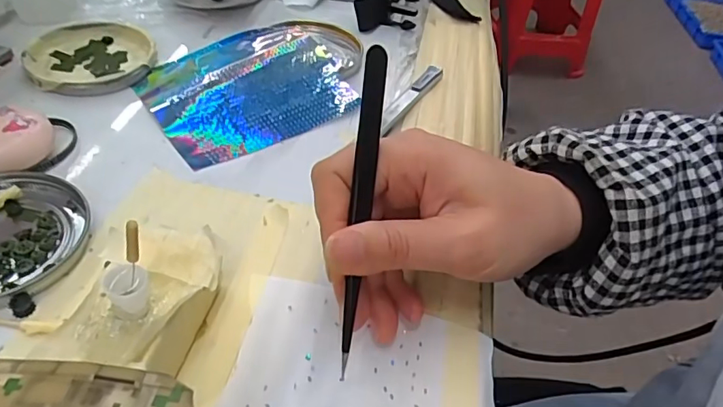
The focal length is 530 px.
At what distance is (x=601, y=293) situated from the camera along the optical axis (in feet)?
0.829

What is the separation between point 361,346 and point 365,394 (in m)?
0.021

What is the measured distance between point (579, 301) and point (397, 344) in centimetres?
10.0

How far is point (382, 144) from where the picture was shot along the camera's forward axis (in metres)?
0.215

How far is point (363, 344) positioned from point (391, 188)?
68 millimetres

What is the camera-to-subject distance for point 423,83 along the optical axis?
1.198 ft

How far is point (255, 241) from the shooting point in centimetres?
26.4

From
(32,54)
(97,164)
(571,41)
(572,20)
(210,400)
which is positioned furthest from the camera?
(572,20)

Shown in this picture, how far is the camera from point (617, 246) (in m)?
0.243

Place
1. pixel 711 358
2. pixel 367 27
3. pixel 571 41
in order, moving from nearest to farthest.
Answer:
pixel 711 358
pixel 367 27
pixel 571 41

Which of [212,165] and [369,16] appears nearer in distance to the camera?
[212,165]

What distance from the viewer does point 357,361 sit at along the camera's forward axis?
22.2 cm

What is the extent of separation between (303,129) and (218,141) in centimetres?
5.3

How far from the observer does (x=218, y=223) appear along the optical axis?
271 mm

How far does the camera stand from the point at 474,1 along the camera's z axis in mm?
497

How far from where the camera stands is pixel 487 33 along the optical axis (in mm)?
447

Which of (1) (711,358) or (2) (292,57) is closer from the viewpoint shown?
(1) (711,358)

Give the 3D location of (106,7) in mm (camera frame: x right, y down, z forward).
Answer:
(-197, -152, 408)

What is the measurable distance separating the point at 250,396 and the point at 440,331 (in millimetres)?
86

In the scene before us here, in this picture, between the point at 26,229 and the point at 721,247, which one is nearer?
the point at 26,229

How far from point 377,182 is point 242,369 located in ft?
0.309

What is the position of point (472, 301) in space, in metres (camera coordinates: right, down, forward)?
(0.053, 0.047, 0.251)

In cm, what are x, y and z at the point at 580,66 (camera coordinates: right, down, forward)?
(85.7, -53.7, 206.2)
